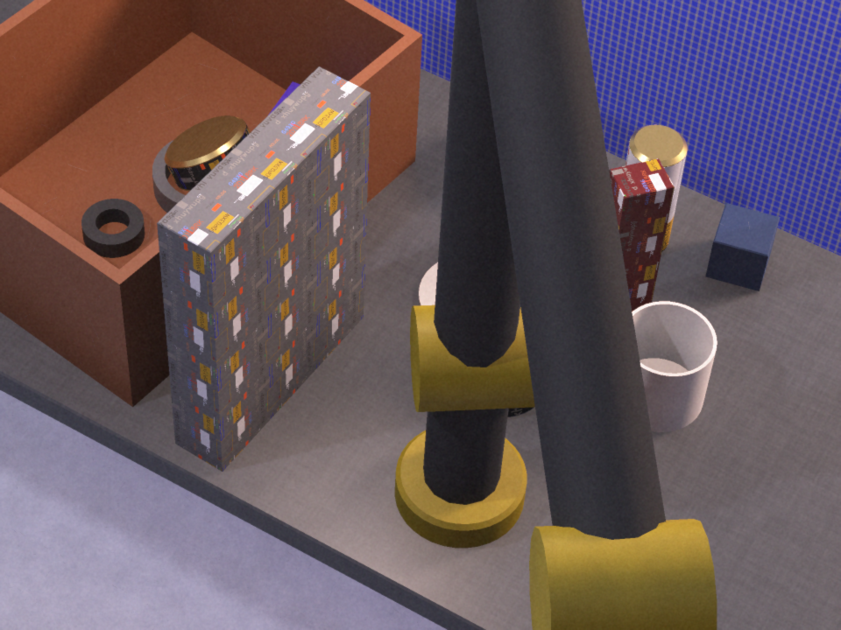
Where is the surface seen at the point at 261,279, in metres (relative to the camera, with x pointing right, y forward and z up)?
(-0.129, 1.721, 0.029)

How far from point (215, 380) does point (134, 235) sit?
11.42 inches

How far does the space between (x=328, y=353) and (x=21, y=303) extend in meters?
0.280

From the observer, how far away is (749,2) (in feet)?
7.739

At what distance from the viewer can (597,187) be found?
1.259 meters

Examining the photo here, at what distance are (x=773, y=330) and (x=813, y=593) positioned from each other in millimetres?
286

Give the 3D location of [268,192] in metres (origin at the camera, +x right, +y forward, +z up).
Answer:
(-0.119, 1.657, 0.096)

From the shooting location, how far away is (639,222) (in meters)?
1.843

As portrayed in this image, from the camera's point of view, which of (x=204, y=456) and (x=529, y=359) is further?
(x=204, y=456)

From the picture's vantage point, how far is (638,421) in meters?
1.218

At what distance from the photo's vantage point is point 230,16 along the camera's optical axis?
212.3 centimetres

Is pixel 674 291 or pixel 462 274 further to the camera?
pixel 674 291

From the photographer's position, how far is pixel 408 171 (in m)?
2.079

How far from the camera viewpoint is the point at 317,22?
203.2 centimetres

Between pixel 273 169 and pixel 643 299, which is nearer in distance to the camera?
pixel 273 169

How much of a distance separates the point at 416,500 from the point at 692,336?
30.2 centimetres

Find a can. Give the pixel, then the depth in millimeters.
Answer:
(203, 149), 1985 millimeters

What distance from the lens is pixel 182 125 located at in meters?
2.102
